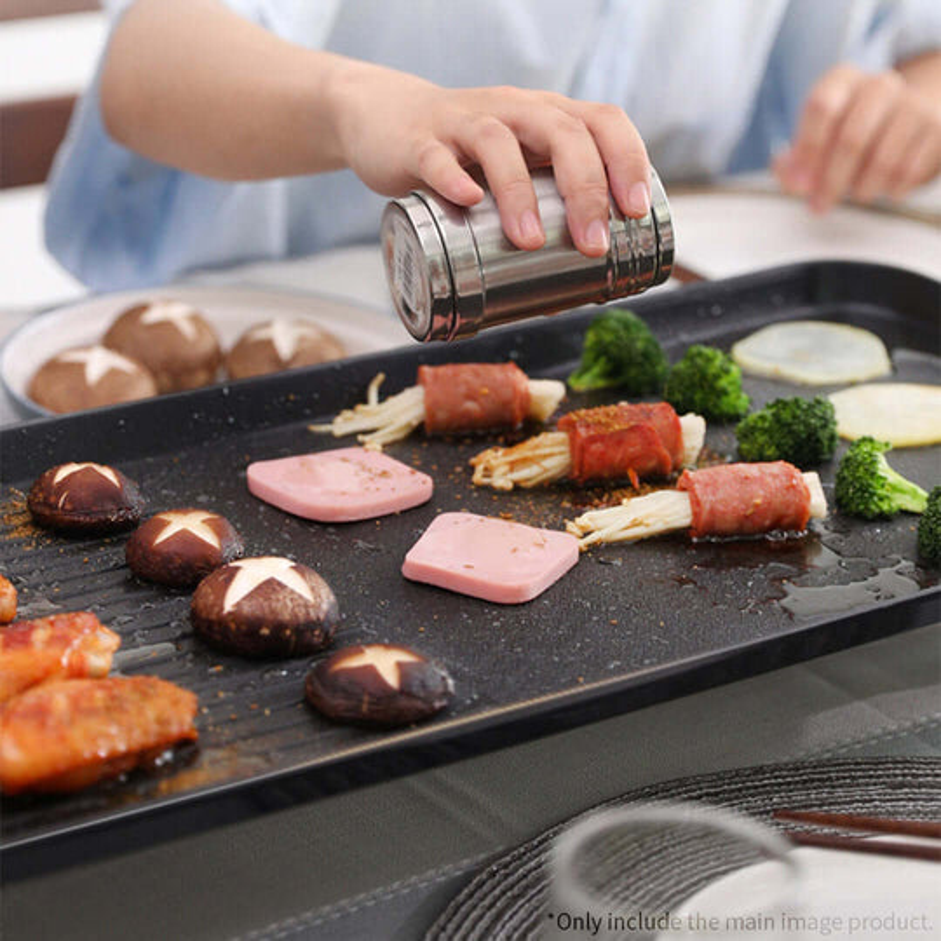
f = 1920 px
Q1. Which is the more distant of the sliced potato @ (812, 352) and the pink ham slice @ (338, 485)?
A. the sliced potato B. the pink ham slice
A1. A

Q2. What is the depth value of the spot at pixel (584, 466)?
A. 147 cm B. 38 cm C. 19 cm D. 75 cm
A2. D

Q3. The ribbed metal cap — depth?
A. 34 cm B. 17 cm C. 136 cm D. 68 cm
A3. D

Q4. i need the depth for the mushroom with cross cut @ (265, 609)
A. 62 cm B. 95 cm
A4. A

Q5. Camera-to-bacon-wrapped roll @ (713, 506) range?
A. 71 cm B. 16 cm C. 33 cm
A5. A

